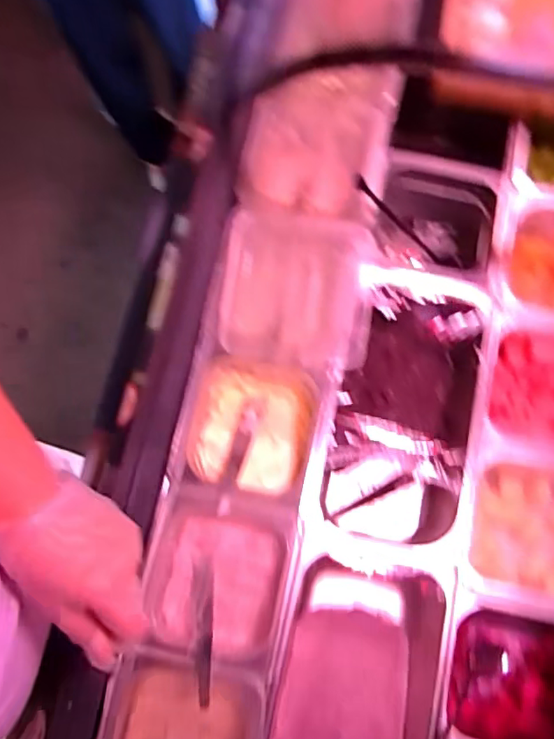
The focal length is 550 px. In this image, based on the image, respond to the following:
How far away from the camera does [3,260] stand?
1899 millimetres

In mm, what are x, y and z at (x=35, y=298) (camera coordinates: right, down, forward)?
(-759, -204, 1825)

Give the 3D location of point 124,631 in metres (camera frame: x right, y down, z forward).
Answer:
(-0.111, 0.193, 0.382)

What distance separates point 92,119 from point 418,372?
1.705 meters

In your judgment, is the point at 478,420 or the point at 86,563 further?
the point at 478,420

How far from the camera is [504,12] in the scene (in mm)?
798

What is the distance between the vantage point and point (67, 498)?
1.305 ft

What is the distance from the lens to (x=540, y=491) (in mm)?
647

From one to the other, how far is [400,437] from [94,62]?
1.221 metres

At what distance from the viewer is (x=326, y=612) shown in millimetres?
636

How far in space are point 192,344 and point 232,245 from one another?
12.4 centimetres

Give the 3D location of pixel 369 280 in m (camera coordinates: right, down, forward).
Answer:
(0.110, -0.097, 0.677)

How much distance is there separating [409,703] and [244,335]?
17.91 inches

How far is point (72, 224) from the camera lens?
1.922 m

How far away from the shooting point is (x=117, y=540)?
0.403 metres

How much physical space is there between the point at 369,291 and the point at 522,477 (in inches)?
11.31

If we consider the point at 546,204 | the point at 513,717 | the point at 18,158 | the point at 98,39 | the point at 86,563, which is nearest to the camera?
the point at 86,563

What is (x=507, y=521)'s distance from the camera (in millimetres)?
665

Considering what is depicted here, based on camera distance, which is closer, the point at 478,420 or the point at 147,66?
the point at 478,420

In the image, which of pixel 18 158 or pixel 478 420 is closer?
pixel 478 420

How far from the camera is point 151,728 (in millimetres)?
562

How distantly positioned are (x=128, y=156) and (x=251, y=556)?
1.654 metres

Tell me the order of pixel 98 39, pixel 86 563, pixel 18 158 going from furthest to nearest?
pixel 18 158
pixel 98 39
pixel 86 563
